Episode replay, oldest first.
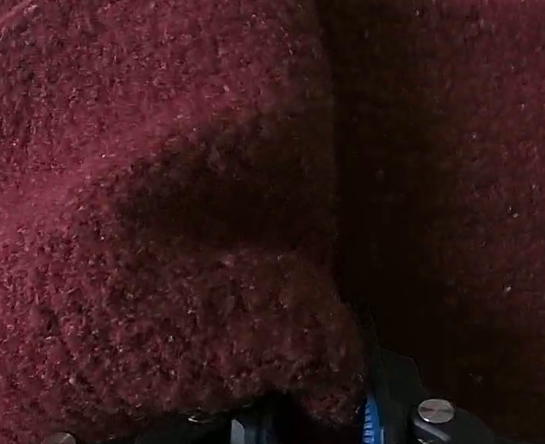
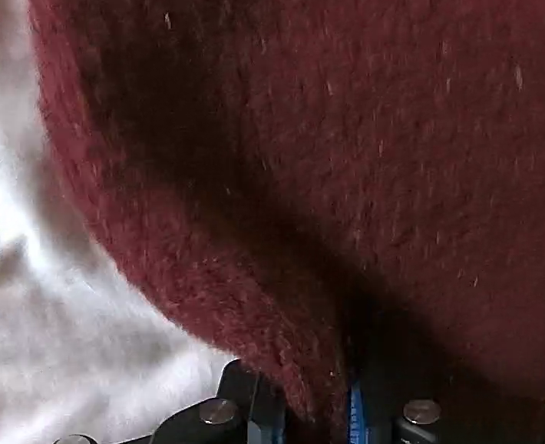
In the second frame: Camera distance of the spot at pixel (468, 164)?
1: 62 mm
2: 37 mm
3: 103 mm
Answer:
3
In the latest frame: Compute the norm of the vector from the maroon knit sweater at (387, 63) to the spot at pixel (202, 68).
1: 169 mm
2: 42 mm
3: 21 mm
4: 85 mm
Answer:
2
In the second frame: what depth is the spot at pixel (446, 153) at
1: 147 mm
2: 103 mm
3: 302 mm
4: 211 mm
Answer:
2
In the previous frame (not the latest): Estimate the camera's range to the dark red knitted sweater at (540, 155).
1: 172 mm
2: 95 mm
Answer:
1
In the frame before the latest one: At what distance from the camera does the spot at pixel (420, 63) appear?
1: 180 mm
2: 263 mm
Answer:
1
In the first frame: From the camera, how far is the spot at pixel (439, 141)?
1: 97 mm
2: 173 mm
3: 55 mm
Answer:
2
